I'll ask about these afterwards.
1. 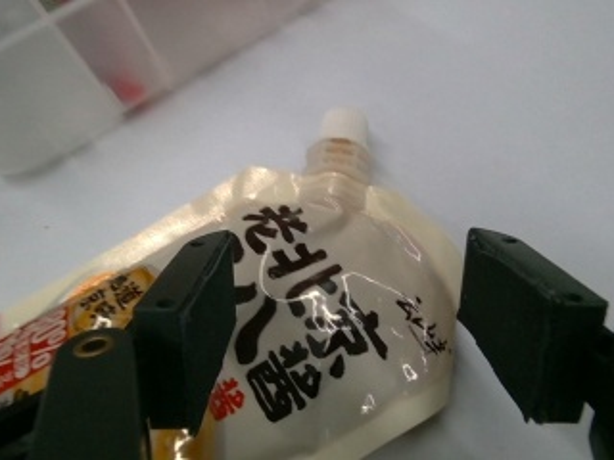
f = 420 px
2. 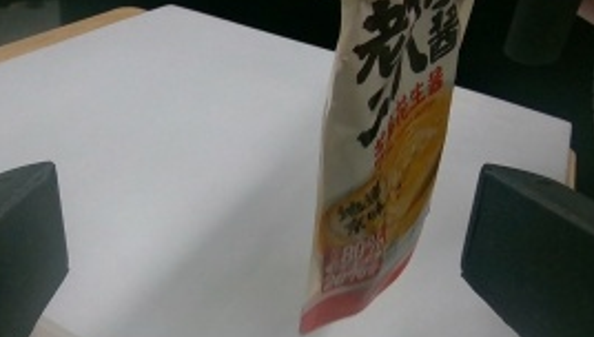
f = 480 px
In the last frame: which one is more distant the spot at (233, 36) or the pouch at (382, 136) I think the spot at (233, 36).
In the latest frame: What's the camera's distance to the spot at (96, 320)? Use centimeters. 23.3 cm from the camera.
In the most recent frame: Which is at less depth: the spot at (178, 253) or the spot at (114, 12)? The closer one is the spot at (178, 253).
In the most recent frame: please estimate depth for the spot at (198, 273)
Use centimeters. The spot at (198, 273) sits about 27.2 cm away.
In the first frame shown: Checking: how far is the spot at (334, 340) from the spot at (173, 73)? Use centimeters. Straight line: 13.7 cm.
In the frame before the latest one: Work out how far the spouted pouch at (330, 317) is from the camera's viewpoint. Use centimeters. Approximately 10.5 cm.
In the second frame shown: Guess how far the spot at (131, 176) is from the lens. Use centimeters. Estimated at 33.7 cm.
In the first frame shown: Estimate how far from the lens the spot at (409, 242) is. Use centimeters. The spot at (409, 242) sits about 11.8 cm away.
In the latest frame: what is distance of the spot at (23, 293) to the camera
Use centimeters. Roughly 7.5 cm from the viewpoint.
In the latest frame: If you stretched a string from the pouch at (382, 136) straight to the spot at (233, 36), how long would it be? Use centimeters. Straight line: 47.4 cm.
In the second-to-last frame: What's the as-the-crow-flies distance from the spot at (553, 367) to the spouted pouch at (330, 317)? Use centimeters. Just about 5.1 cm.
